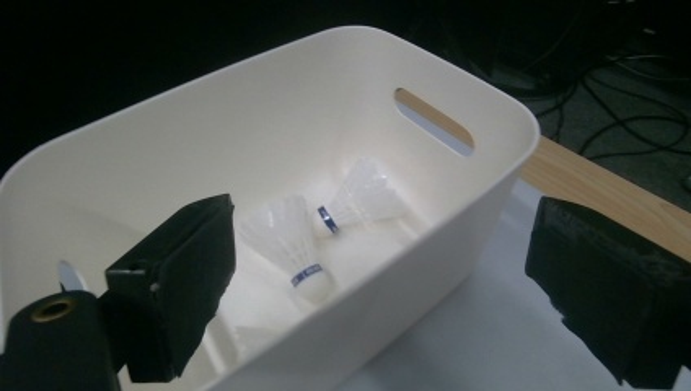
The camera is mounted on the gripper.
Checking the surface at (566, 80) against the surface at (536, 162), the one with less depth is the surface at (536, 162).
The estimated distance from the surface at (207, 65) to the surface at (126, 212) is 101.5 centimetres.
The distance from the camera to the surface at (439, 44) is 142.2 centimetres.
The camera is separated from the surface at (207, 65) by 113.6 centimetres.
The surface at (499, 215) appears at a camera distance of 21.0 centimetres.
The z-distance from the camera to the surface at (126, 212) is 26.0 centimetres.
